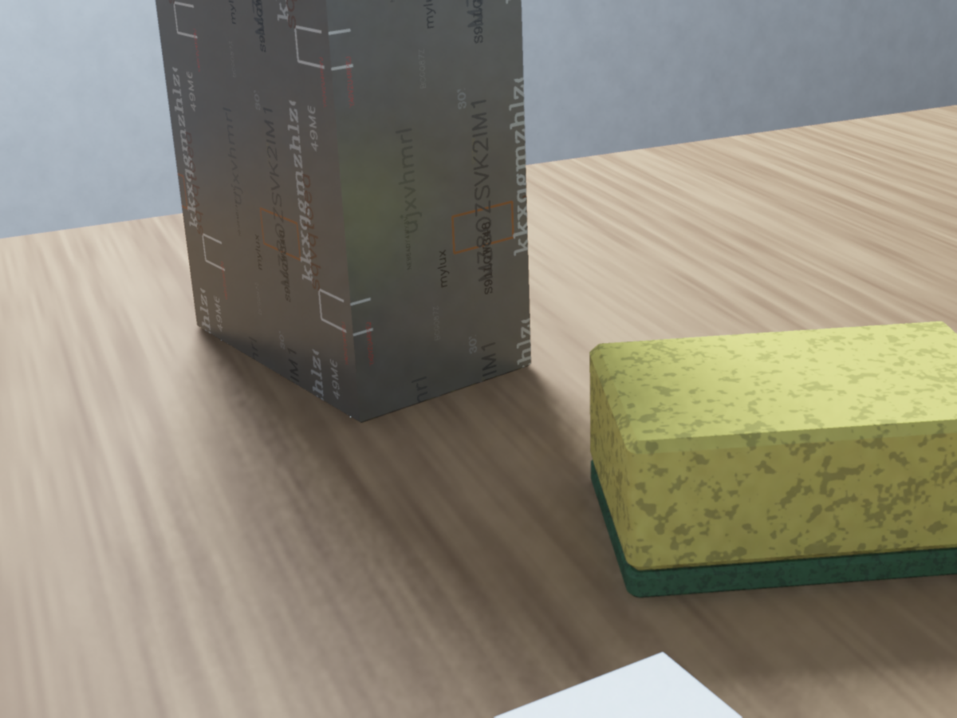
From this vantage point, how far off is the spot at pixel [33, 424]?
0.37m
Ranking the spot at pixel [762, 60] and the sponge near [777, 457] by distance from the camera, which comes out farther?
The spot at pixel [762, 60]
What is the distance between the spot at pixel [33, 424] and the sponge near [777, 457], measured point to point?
0.21m
